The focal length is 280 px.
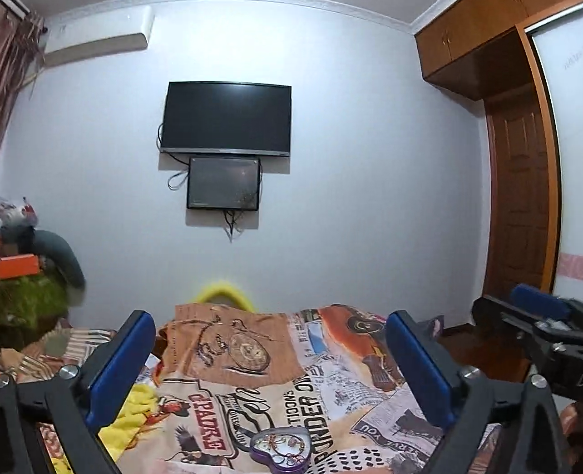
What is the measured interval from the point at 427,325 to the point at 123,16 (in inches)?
114.39

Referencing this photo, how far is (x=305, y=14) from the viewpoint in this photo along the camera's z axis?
154.0 cm

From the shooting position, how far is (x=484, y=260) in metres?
1.958

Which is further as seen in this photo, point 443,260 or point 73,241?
point 443,260

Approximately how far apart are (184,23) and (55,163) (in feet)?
4.181

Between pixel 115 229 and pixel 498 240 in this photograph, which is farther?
pixel 498 240

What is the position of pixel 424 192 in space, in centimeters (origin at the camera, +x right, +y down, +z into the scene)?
(96.5, -31.2, 183.6)

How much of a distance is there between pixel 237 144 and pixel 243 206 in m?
0.351

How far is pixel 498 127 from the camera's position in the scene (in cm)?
172.5

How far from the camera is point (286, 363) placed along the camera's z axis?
2.530ft

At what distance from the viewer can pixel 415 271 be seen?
187.5cm

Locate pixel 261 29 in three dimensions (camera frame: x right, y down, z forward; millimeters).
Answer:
(-175, -1393, 1490)

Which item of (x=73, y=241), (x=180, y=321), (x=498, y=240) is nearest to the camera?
(x=180, y=321)

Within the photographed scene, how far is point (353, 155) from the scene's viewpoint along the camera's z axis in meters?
1.693

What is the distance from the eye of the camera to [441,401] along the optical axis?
2.72 inches

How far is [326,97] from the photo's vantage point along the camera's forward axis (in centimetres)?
162.7

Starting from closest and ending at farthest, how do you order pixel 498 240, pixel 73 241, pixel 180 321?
pixel 180 321
pixel 73 241
pixel 498 240

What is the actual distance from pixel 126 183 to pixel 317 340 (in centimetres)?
134.2

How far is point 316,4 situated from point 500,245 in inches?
91.87

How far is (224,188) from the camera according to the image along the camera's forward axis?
147.2 centimetres

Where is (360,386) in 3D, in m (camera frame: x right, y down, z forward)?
(0.156, 0.327, 0.541)

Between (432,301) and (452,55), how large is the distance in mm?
1826

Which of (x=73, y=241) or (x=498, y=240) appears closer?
(x=73, y=241)
